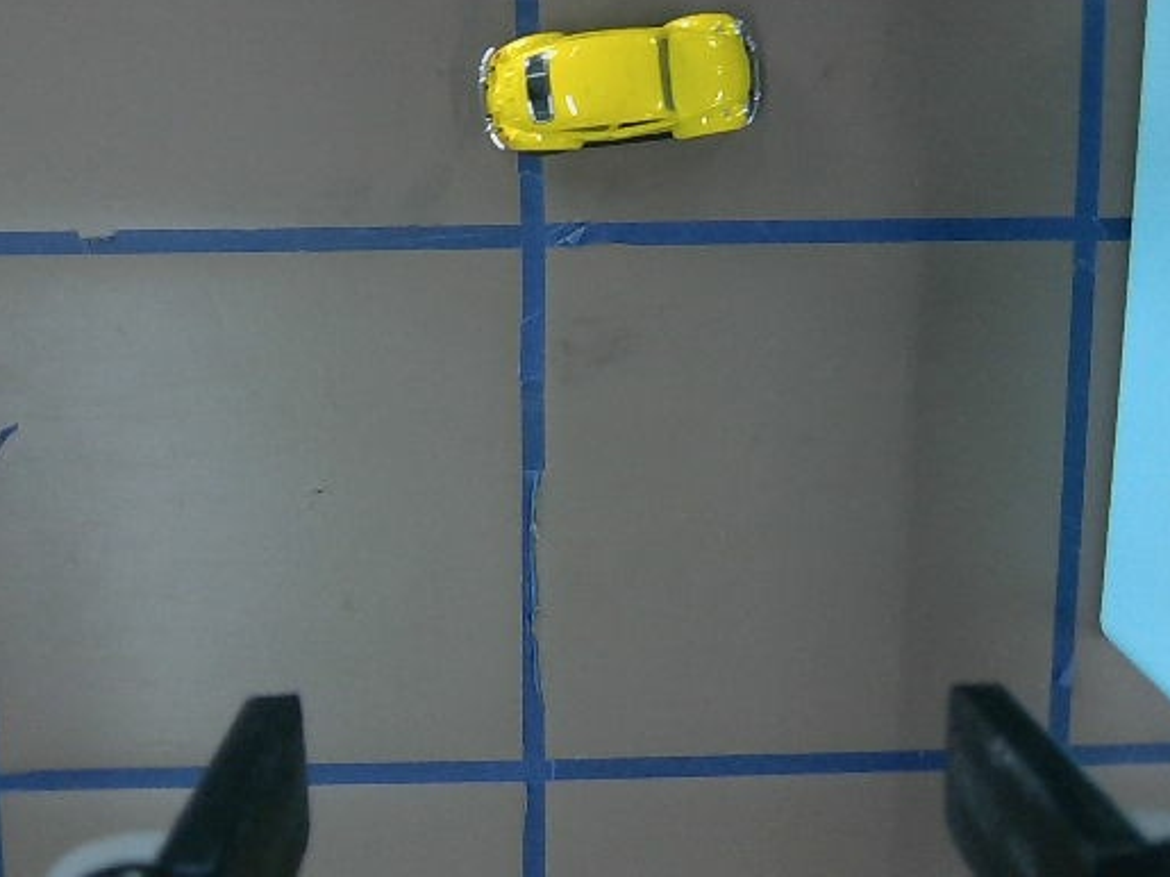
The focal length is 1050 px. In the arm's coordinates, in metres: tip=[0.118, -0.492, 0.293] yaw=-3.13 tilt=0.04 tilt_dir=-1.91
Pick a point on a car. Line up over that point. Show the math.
Car: at (680, 80)
Spot straight below the gripper: (561, 429)
Offset right in the picture: about 0.048 m
Offset up in the picture: about 0.142 m
Picture right, in the arm's axes = (cos(yaw), sin(yaw)) = (cos(-3.13), sin(-3.13)) = (-1.000, -0.012)
Picture up, in the arm's axes = (-sin(yaw), cos(yaw)) = (0.012, -1.000)
Move = offset right * picture right + offset up * picture up = 0.048 * (-1.000, -0.012) + 0.142 * (0.012, -1.000) = (-0.046, -0.143) m
New position = tip + move = (0.118, -0.492) + (-0.046, -0.143) = (0.072, -0.635) m
Distance to move = sqrt((-0.046)^2 + (-0.143)^2) = 0.150 m
Lined up already (within 0.02 m)? 0.150 >= 0.02, so no
